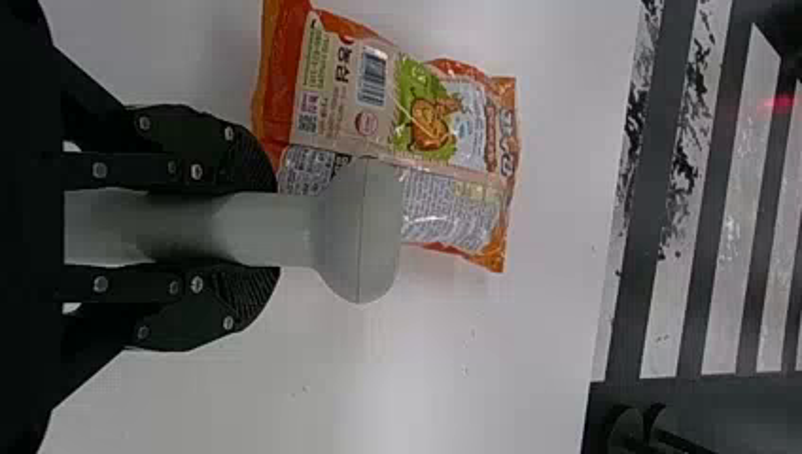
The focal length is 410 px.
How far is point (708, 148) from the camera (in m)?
2.361
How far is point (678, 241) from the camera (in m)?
2.225
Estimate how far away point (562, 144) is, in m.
0.463
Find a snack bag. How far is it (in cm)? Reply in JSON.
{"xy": [352, 101], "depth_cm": 24.9}
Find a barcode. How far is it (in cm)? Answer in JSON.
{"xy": [375, 63], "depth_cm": 25.8}
